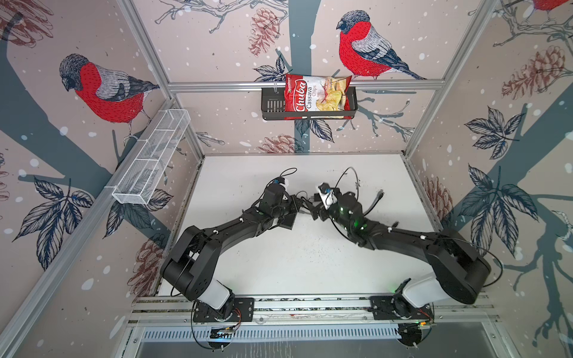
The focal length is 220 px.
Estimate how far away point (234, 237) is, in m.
0.544
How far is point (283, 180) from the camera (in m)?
0.836
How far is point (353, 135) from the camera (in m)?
1.213
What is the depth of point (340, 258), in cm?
86.8
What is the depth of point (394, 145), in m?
1.250
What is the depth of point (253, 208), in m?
0.688
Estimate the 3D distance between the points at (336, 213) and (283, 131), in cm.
62.1
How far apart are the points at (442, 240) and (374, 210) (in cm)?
51.6
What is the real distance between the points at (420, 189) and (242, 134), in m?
0.998
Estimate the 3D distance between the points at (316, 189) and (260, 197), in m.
0.194
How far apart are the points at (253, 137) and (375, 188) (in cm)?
70.5
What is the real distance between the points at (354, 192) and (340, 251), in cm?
31.9
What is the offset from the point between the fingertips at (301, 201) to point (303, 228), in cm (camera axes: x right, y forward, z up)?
1.2, 5.4, -12.8
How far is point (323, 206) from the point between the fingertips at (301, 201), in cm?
15.2
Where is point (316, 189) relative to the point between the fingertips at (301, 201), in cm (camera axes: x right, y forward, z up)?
4.7, -13.5, 5.9
